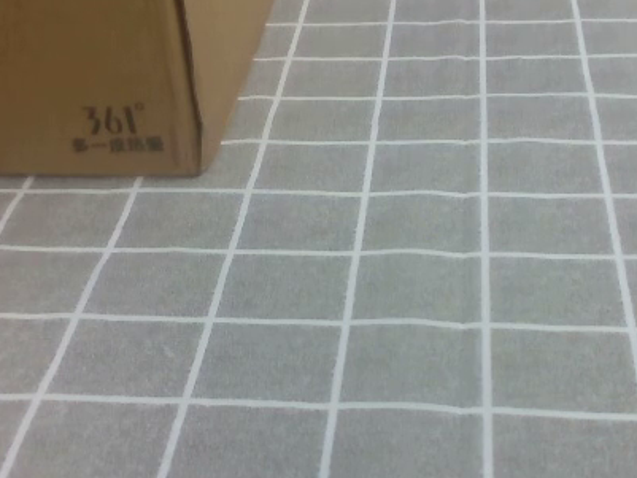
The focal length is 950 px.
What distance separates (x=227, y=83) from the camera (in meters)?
0.438

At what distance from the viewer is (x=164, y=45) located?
0.373 m

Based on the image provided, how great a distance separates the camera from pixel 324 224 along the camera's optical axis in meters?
0.379

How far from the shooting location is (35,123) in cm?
40.1

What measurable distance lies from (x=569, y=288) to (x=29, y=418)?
0.621 feet

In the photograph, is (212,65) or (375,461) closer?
(375,461)

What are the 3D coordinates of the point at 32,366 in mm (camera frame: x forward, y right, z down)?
(327, -97, 43)

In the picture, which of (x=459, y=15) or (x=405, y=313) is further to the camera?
(x=459, y=15)

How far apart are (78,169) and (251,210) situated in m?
0.081

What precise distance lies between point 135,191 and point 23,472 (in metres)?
0.148

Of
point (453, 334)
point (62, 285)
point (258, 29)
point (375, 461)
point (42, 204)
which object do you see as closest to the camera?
point (375, 461)

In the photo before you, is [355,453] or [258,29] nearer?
[355,453]

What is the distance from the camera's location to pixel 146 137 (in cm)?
40.2

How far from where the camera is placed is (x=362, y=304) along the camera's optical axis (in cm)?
33.9

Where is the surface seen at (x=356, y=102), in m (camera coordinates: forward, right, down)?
(0.455, 0.018, -0.064)

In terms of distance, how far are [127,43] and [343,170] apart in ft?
0.331

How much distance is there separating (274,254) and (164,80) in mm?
83

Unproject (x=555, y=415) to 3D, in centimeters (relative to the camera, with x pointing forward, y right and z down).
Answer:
(29.2, 7.3, 5.5)

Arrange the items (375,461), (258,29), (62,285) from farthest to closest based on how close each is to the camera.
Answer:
(258,29) → (62,285) → (375,461)

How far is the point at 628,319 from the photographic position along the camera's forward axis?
0.325 m

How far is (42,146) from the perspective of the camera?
409 millimetres

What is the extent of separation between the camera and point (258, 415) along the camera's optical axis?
301 mm

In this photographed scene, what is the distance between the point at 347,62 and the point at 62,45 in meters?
0.158
